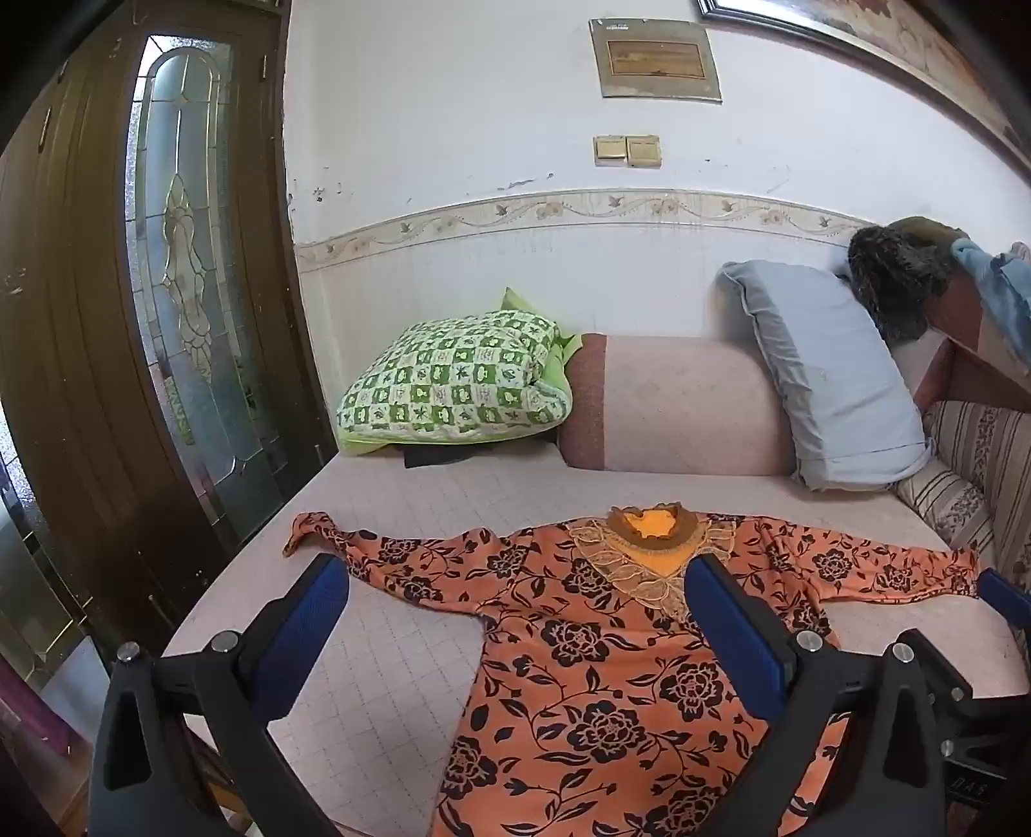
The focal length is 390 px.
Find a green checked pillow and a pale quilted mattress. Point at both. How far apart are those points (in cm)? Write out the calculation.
Green checked pillow: pixel (452, 380), depth ≈ 70.2 cm
Pale quilted mattress: pixel (400, 651), depth ≈ 41.8 cm
Gap in the image plane ≈ 36.5 cm
Depth gap = 70.2 − 41.8 = 28.4 cm
Total distance = √(gap in the image plane² + depth gap²) = √(36.5² + 28.4²) = 46.2 cm
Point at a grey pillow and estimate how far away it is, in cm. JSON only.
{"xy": [832, 374], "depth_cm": 57.0}
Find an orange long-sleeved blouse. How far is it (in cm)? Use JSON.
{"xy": [600, 670], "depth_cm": 35.4}
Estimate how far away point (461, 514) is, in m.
0.66
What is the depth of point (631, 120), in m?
0.72
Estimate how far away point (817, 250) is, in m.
0.72
